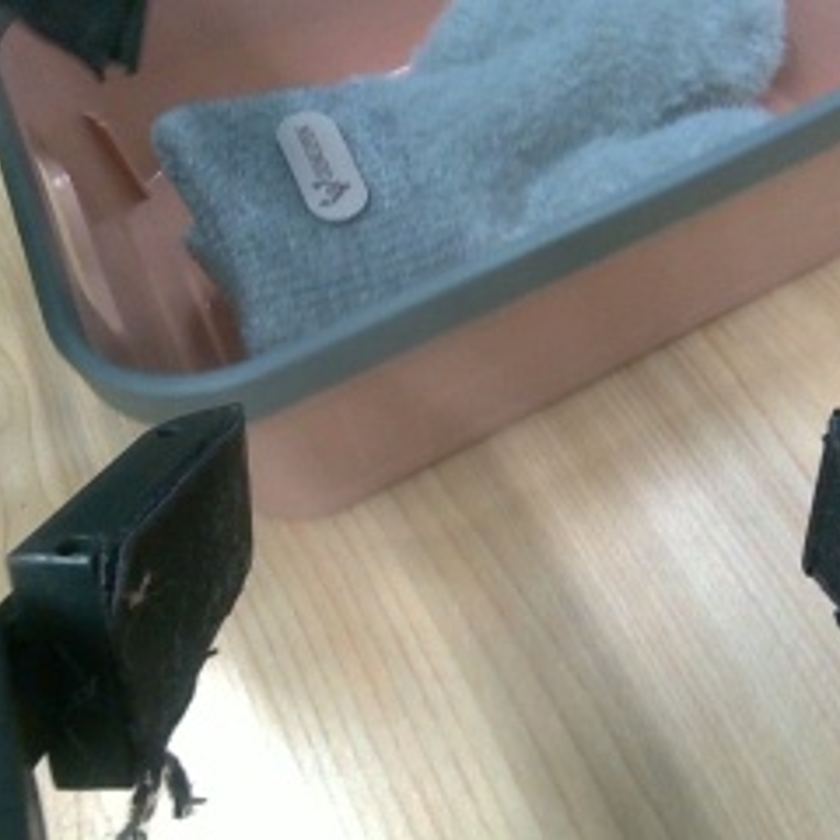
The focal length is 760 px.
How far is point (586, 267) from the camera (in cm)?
17.8
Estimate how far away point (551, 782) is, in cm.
18.7
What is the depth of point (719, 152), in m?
0.166
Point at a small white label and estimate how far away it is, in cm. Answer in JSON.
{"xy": [313, 145], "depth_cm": 20.1}
